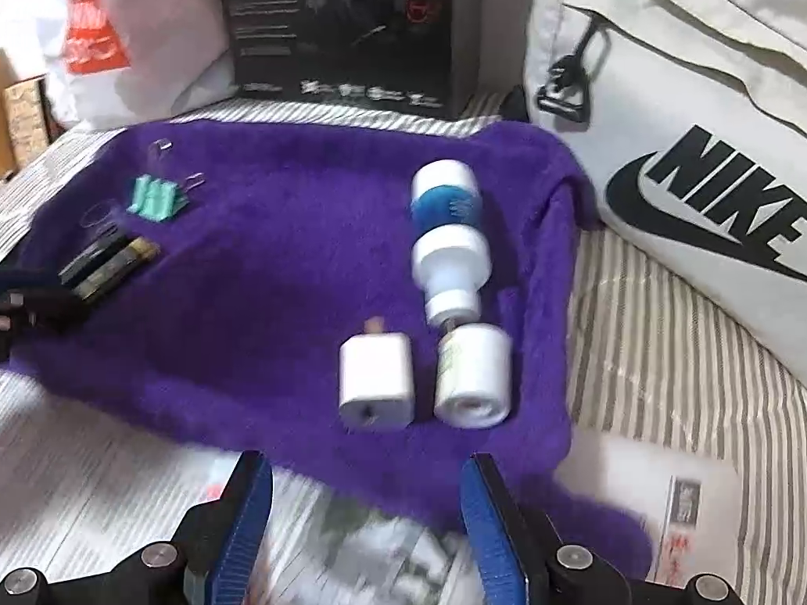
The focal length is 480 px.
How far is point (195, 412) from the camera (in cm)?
17.5
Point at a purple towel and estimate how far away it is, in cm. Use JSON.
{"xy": [216, 347], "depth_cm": 23.0}
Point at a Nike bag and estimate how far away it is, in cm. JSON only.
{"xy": [754, 124], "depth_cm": 15.7}
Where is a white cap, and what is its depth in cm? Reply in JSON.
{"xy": [446, 170], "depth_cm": 24.8}
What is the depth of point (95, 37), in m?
0.303
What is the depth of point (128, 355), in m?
0.232
